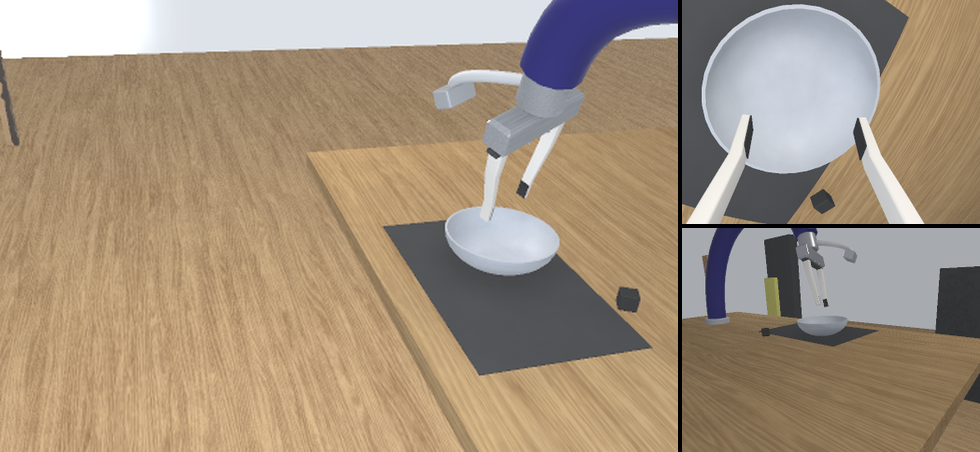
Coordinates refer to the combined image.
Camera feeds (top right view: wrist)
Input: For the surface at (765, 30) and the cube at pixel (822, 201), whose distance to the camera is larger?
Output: the cube at pixel (822, 201)
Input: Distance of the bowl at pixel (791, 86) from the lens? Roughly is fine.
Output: 21 centimetres
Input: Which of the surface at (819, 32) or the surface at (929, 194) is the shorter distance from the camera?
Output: the surface at (819, 32)
